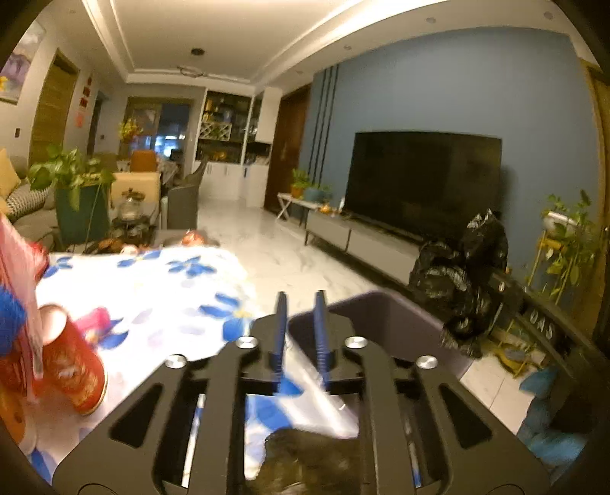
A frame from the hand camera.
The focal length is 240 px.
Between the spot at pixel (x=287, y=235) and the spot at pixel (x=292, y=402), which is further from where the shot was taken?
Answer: The spot at pixel (x=287, y=235)
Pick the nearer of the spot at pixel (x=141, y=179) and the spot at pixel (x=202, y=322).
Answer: The spot at pixel (x=202, y=322)
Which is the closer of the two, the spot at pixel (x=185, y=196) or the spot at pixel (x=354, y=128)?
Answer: The spot at pixel (x=185, y=196)
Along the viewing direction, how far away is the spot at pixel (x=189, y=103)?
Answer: 3.58m
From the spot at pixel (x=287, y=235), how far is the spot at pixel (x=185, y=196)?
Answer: 1.31m
